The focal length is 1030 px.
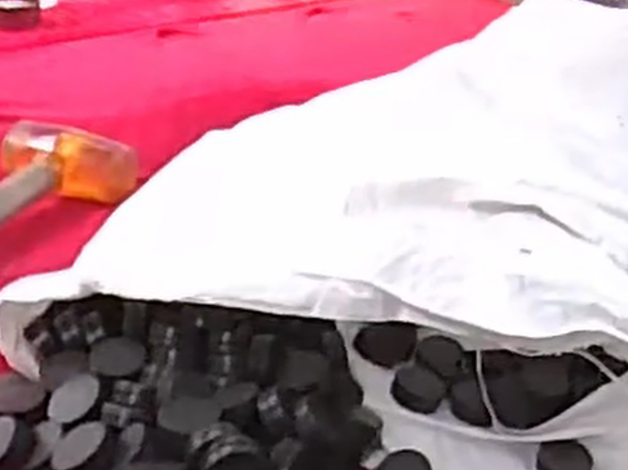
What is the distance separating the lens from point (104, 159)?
0.89m

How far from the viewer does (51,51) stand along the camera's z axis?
4.124 ft

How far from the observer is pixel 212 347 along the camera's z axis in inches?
25.63

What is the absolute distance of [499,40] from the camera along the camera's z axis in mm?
997

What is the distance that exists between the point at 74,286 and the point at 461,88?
0.46 m

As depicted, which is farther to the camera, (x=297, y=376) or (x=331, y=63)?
(x=331, y=63)

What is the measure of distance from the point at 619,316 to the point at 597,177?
0.889ft

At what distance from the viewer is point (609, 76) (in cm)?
89.5

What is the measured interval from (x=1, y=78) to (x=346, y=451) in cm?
73.6

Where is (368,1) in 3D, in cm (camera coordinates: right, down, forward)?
(7.9, -33.3, 146.9)

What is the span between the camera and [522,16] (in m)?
1.03

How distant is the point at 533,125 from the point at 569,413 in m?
0.31

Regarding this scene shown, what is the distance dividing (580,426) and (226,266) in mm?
237

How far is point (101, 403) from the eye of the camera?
606mm

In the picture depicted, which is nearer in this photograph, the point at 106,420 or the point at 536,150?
the point at 106,420

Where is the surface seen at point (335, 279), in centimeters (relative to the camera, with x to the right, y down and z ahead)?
(1.2, 2.5, 57.7)

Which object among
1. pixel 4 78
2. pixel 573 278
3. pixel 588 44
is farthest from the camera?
pixel 4 78

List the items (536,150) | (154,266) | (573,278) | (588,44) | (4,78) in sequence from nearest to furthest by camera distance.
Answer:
1. (573,278)
2. (154,266)
3. (536,150)
4. (588,44)
5. (4,78)

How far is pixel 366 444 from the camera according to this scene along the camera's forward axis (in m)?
0.63

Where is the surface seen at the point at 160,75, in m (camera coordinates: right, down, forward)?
(-0.175, -0.185, 1.221)

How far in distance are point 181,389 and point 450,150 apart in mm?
324

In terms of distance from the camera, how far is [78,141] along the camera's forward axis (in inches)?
35.11

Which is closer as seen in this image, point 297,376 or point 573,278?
point 573,278
